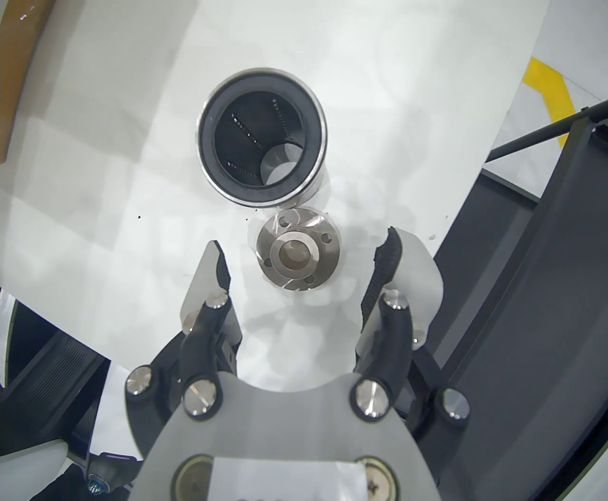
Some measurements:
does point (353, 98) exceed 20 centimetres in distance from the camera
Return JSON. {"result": false}
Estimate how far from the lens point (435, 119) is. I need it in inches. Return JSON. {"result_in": 5.3}
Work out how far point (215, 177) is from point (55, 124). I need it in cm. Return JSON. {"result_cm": 19.4}
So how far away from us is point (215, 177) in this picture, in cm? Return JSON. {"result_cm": 9.2}
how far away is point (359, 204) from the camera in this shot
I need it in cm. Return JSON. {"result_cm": 14.8}
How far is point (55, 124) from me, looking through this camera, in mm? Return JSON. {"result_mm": 169}
